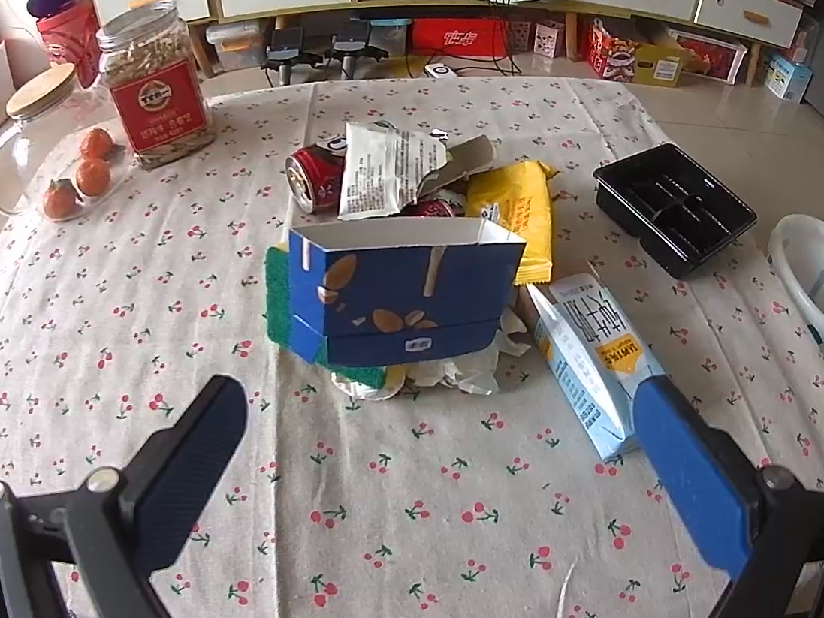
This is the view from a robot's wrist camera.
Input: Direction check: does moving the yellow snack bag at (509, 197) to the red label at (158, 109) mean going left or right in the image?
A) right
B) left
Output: B
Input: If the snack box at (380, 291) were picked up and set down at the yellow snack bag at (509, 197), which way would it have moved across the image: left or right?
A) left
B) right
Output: B
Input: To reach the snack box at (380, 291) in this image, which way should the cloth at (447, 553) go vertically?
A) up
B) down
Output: A
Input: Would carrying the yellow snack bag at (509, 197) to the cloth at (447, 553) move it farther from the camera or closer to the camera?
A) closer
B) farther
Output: A
